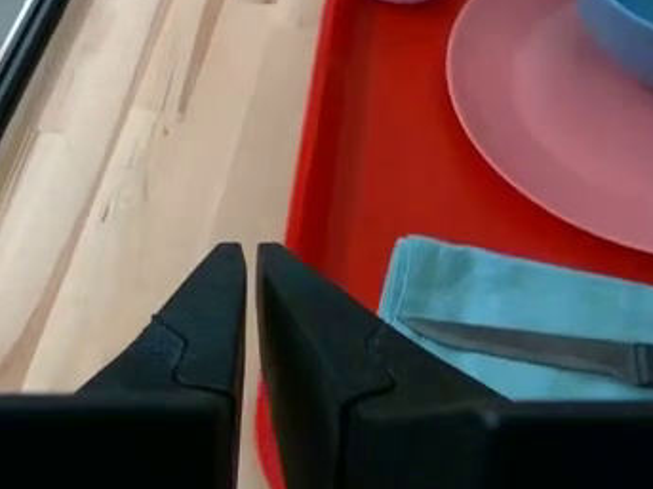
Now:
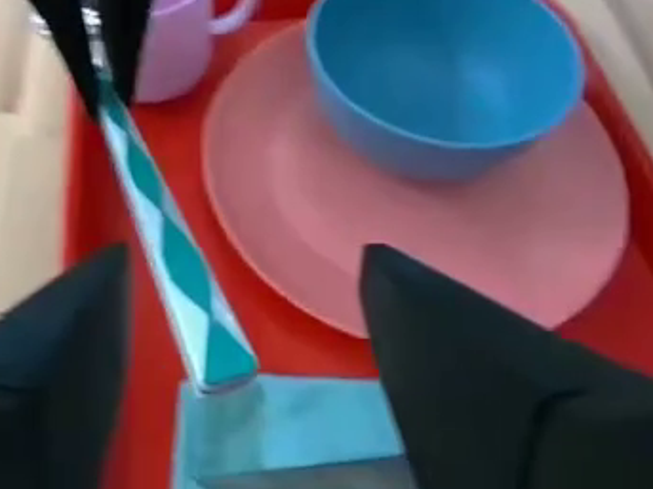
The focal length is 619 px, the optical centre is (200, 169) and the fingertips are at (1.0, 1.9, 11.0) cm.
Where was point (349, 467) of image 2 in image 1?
[547, 338]
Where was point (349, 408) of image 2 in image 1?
[557, 290]
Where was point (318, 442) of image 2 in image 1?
[520, 312]
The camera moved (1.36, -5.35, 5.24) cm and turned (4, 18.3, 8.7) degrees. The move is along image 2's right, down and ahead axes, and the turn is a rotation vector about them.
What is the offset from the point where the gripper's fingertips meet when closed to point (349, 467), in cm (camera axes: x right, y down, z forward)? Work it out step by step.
Same point in image 1: (547, 338)
Lens distortion: small
Corrected for the turn = (547, 338) rotated by (-4, -18.3, -8.7) degrees = (346, 327)
Parallax in y = 327 − 467 = -140 px
Pixels from centre = 327 − 169 = 158 px
Depth = (focal length × move down − pixels from centre × move ahead) ÷ parallax = (619 × (-5.35) − 158 × 5.24) ÷ (-140) = (-3311.65 − 827.92) ÷ (-140) = -4139.57 ÷ (-140) = 29.6 cm
Right of the camera ≈ 7.2 cm
Down from the camera ≈ 14.4 cm
From the fingertips = (right, down, depth) − fingertips = (7.2, 14.4, 29.6) − (1.0, 1.9, 11.0) = (6.2, 12.5, 18.6) cm
Is that point where the fingertips would close? no
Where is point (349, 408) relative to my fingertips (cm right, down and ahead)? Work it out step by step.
Same point in image 1: (557, 290)
Lens distortion: small
Corrected for the turn = (557, 290) rotated by (-4, -18.3, -8.7) degrees = (346, 283)
Parallax in y = 283 − 408 = -125 px
Pixels from centre = 283 − 169 = 114 px
Depth = (focal length × move down − pixels from centre × move ahead) ÷ parallax = (619 × (-5.35) − 114 × 5.24) ÷ (-125) = (-3311.65 − 597.36) ÷ (-125) = -3909.01 ÷ (-125) = 31.3 cm
Right of the camera = (x − centre x) × depth ÷ focal length = (349 − 200) × 31.3 ÷ 619 = 7.5 cm
Down from the camera = (y − centre y) × depth ÷ focal length = (408 − 169) × 31.3 ÷ 619 = 12.1 cm
From the fingertips = (right, down, depth) − fingertips = (7.5, 12.1, 31.3) − (1.0, 1.9, 11.0) = (6.5, 10.2, 20.3) cm
Is that point where the fingertips would close? no
